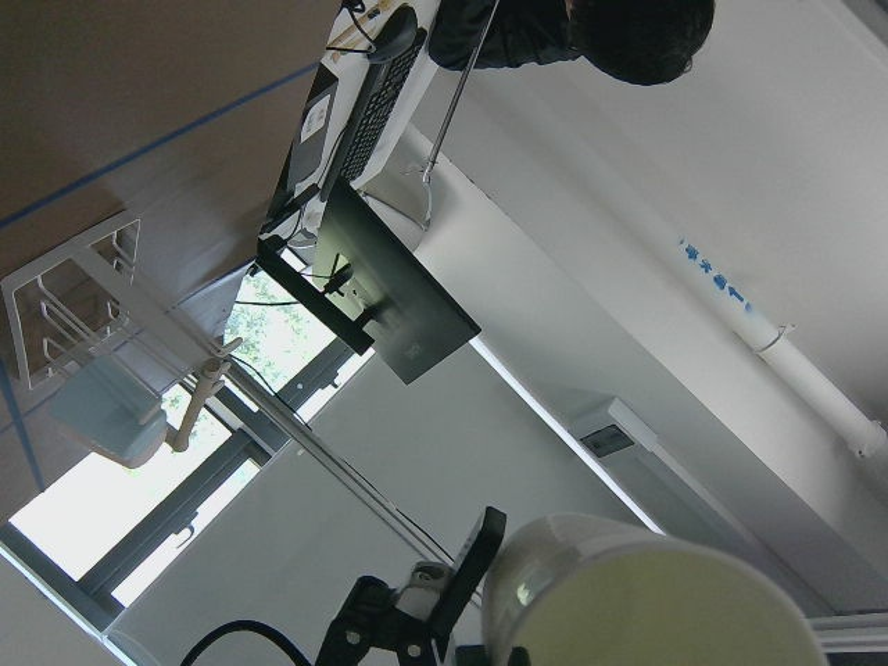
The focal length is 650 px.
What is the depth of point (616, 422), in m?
2.558
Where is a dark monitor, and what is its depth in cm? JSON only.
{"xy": [378, 299], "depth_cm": 113.7}
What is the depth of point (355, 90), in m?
1.160
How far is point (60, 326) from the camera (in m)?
0.672
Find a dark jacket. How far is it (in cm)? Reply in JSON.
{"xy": [529, 31], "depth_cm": 125.9}
